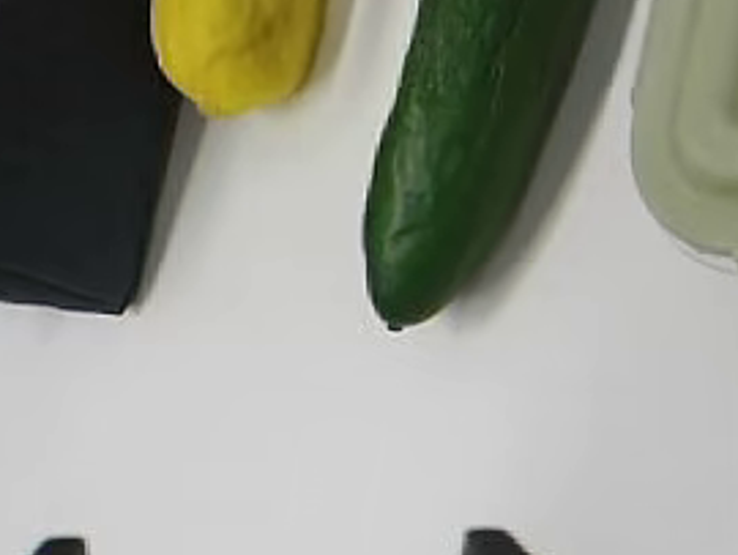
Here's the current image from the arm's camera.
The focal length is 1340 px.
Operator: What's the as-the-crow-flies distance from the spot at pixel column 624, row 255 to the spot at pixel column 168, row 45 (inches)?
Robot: 6.0
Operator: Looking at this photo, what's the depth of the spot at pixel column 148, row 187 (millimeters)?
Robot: 452
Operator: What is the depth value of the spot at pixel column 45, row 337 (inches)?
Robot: 19.7
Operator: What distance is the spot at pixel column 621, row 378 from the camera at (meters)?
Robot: 0.329
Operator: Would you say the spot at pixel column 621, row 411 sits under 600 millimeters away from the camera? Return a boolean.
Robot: True
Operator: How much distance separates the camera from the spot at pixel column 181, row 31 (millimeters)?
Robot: 397
